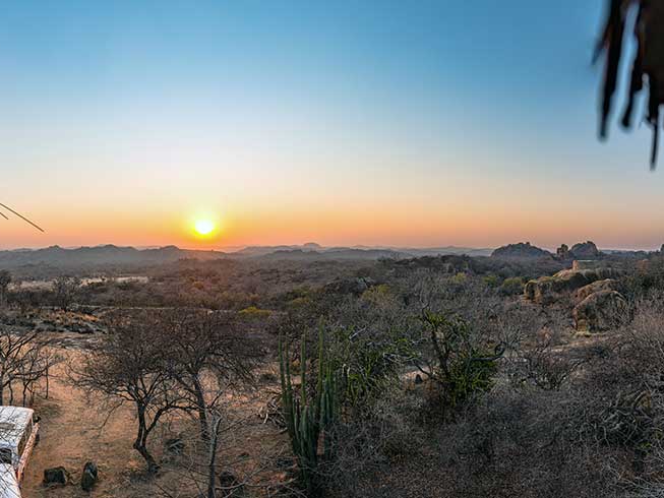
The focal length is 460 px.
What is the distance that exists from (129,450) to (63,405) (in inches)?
213

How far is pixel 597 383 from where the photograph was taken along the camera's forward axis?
1121cm

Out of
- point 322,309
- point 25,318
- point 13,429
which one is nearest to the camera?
point 13,429

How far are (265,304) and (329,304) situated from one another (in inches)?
682

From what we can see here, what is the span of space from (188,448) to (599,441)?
9985 mm

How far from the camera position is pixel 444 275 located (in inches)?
1361

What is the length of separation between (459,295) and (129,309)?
858 inches

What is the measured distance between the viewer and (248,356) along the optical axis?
1560cm

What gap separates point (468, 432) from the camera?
10892 millimetres

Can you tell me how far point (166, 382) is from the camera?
14.0m

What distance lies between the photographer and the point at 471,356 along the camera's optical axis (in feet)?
43.0

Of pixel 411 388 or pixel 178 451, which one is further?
pixel 411 388

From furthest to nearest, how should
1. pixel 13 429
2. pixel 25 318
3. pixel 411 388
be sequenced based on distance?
pixel 25 318
pixel 411 388
pixel 13 429

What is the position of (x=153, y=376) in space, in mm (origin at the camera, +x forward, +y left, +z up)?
(14362, 5693, -4058)

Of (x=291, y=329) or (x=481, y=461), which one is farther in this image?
(x=291, y=329)

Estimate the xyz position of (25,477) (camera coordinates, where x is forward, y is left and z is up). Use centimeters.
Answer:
(1161, 791, -590)

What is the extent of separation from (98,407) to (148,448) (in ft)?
13.4

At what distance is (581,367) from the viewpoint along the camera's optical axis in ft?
46.3

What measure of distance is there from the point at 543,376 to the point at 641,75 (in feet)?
48.3

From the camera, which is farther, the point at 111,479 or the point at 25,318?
the point at 25,318

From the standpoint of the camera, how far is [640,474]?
9.29 m

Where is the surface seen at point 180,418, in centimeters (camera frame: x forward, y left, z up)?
(1574, 528, -589)

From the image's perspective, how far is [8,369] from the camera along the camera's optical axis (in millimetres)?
15152
